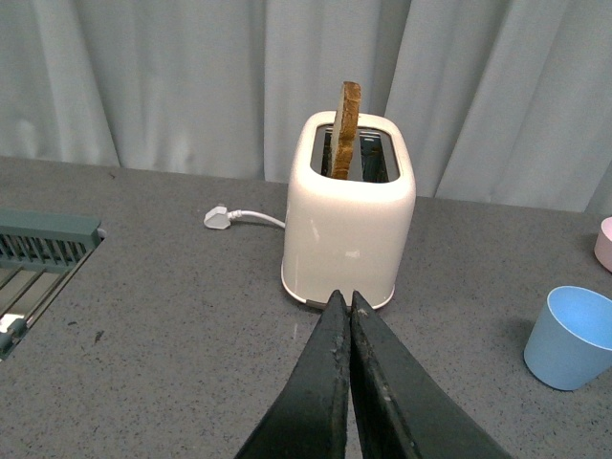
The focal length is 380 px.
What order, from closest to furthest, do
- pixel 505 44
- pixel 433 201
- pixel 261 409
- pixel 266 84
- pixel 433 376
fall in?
1. pixel 261 409
2. pixel 433 376
3. pixel 505 44
4. pixel 266 84
5. pixel 433 201

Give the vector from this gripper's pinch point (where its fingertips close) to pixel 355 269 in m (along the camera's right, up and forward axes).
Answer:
(0.041, -0.017, 0.292)

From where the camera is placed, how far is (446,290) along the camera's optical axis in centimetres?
48.7

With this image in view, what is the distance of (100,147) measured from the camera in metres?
0.680

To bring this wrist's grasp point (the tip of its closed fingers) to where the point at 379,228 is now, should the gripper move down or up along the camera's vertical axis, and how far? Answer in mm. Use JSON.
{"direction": "up", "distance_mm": 25}

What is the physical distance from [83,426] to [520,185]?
690mm

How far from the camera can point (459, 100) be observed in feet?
1.891

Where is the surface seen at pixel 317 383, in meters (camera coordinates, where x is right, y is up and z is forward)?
(0.002, -0.026, 0.067)

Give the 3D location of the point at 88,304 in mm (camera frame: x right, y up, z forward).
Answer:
(-248, -79, 432)

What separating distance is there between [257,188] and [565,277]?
0.484m

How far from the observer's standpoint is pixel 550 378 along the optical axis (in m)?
0.373

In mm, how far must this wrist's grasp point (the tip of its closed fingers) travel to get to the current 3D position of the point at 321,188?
258

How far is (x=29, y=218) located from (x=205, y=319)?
13.03 inches

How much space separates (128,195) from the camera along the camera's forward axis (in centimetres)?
62.7

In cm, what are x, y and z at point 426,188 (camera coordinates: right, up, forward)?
(21.2, 8.1, 66.7)

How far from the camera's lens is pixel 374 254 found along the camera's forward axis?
1.262 feet

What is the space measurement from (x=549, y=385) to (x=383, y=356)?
40.3cm

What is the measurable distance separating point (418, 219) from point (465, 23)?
285 millimetres

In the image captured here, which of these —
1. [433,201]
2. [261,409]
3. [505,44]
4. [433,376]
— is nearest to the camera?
[261,409]

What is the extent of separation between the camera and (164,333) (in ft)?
1.333

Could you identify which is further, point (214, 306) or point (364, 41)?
point (364, 41)

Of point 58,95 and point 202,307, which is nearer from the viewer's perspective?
point 202,307

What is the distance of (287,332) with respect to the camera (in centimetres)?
41.7

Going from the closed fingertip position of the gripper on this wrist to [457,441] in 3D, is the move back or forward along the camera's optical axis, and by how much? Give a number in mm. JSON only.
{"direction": "back", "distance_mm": 45}

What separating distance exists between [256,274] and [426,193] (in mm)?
354

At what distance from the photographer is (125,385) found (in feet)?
1.167
